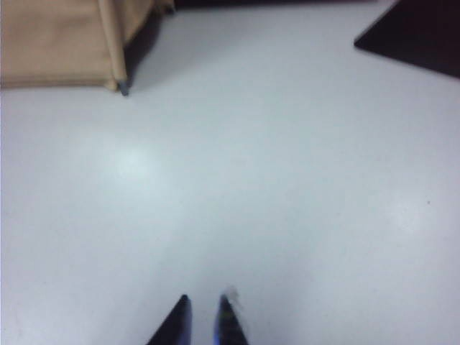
Input: How far would my fingertips travel in a straight line to get to the calendar at column 51, row 43 in inches? Round it.
Output: 10
